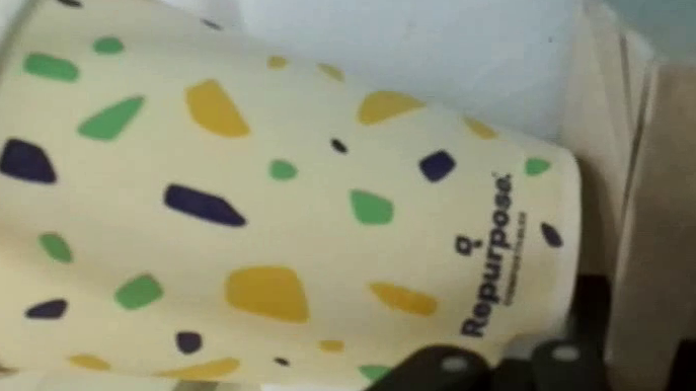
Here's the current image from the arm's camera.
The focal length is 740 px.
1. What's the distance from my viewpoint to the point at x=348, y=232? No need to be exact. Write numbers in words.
thirteen centimetres
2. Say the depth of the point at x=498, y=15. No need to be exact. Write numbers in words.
seventeen centimetres
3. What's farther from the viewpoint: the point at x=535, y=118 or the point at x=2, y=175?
the point at x=535, y=118
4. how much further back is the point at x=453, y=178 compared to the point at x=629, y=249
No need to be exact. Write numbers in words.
two centimetres
